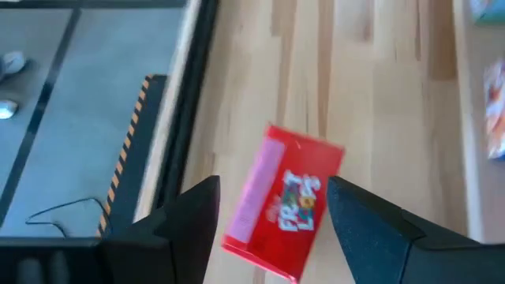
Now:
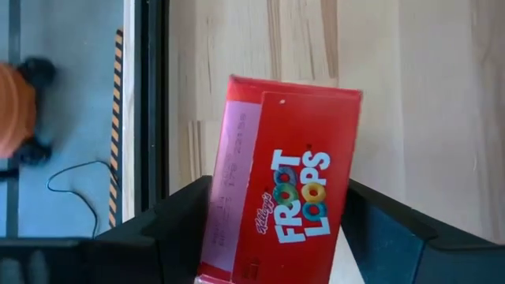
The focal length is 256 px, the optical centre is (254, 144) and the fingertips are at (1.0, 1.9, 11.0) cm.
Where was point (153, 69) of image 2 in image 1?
[186, 109]
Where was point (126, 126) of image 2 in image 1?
[156, 148]
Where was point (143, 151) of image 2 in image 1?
[166, 169]
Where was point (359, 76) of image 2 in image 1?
[342, 137]
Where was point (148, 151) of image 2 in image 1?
[171, 168]
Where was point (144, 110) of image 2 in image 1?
[173, 138]
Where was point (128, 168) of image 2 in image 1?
[150, 180]
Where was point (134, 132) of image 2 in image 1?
[161, 154]
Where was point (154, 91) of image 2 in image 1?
[184, 125]
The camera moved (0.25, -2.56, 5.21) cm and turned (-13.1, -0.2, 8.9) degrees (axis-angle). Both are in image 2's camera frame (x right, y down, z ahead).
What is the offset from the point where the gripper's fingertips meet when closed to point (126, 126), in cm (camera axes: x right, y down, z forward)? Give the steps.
Match in image 1: (156, 148)
Lens distortion: small
With the camera's turn undone = (156, 148) rotated by (13.1, 0.2, -8.9) degrees = (153, 104)
Shift in x = 153 − 126 = 27 px
Pixels from centre = 153 − 254 = -101 px
Depth = (focal length × move right − pixels from centre × move ahead) ÷ shift = (256 × 0.25 − (-101) × 5.21) ÷ 27 = (64 − (-526.21)) ÷ 27 = 590.21 ÷ 27 = 21.9 cm
Right of the camera = (x − centre x) × depth ÷ focal length = (126 − 254) × 21.9 ÷ 256 = -10.9 cm
Down from the camera = (y − centre y) × depth ÷ focal length = (126 − 144) × 21.9 ÷ 256 = -1.5 cm
Offset = (right, down, depth) − fingertips = (-10.9, -1.5, 21.9) − (1.0, 1.9, 11.0) = (-11.9, -3.4, 10.9) cm
If I closed now, would that point be between the fingertips? no
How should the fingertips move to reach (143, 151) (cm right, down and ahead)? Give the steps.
Match in image 1: (166, 169)
Lens distortion: small
With the camera's turn undone = (166, 169) rotated by (13.1, 0.2, -8.9) degrees = (168, 124)
Shift in y = 124 − 151 = -27 px
Pixels from centre = 124 − 144 = -20 px
Depth = (focal length × move down − pixels from centre × move ahead) ÷ shift = (256 × (-2.56) − (-20) × 5.21) ÷ (-27) = (-655.36 − (-104.2)) ÷ (-27) = -551.16 ÷ (-27) = 20.4 cm
Right of the camera = (x − centre x) × depth ÷ focal length = (143 − 254) × 20.4 ÷ 256 = -8.8 cm
Down from the camera = (y − centre y) × depth ÷ focal length = (151 − 144) × 20.4 ÷ 256 = 0.6 cm
Offset = (right, down, depth) − fingertips = (-8.8, 0.6, 20.4) − (1.0, 1.9, 11.0) = (-9.8, -1.3, 9.4) cm
If I closed now, would that point be between the fingertips? no
